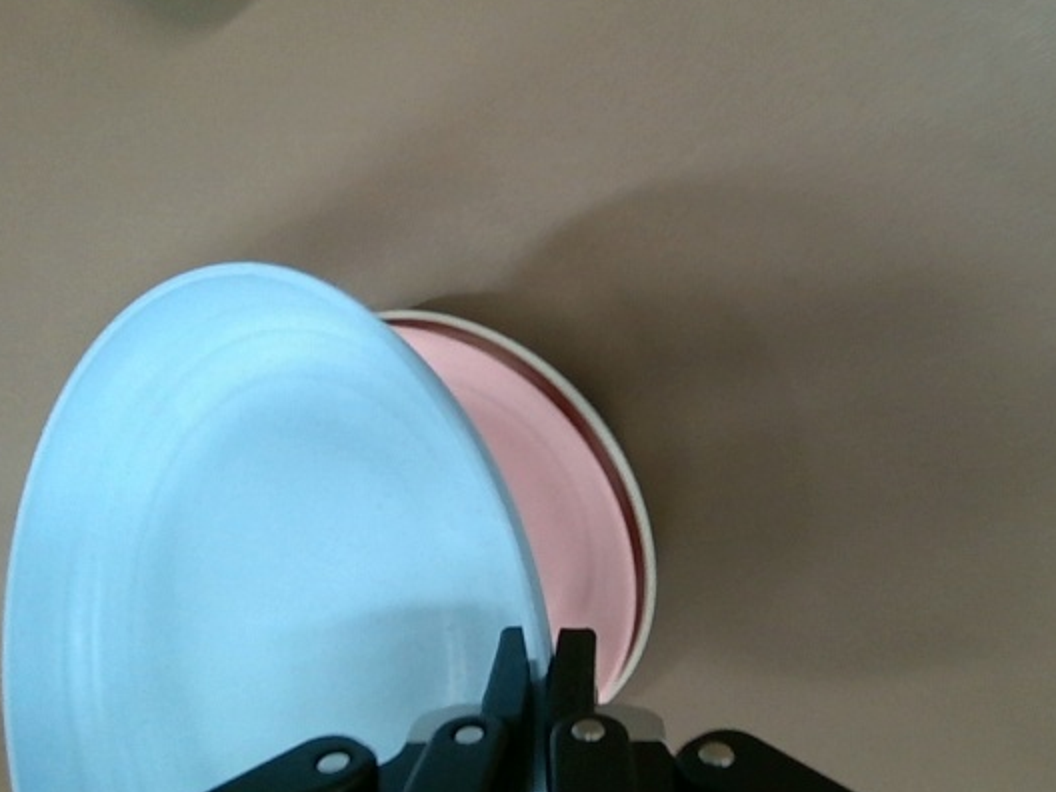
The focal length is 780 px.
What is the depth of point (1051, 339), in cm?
24.1
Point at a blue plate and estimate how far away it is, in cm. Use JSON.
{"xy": [271, 551], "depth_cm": 21.0}
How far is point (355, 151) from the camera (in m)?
0.320
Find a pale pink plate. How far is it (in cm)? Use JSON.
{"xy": [561, 461], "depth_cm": 28.7}
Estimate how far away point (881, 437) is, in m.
0.268
